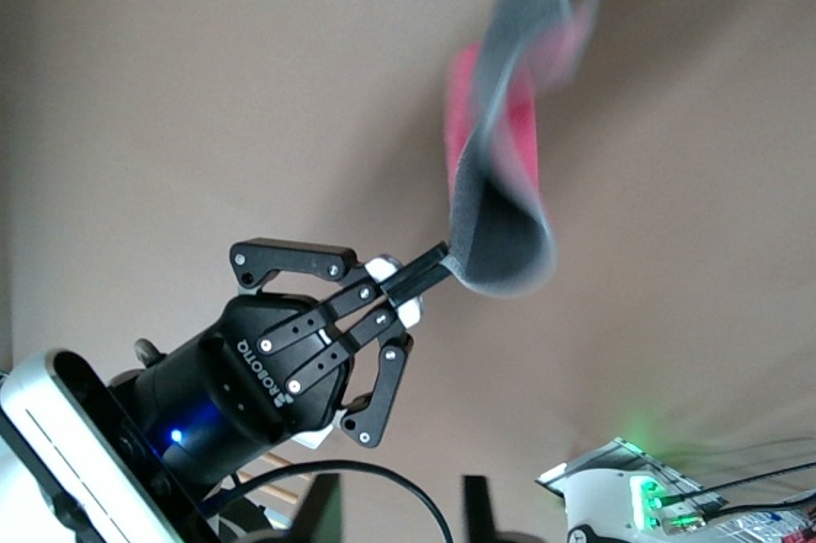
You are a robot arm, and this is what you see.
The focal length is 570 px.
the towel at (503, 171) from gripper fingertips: 188 mm
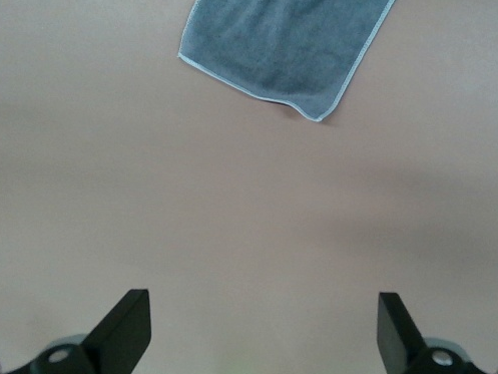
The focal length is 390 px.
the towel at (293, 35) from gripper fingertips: 423 mm
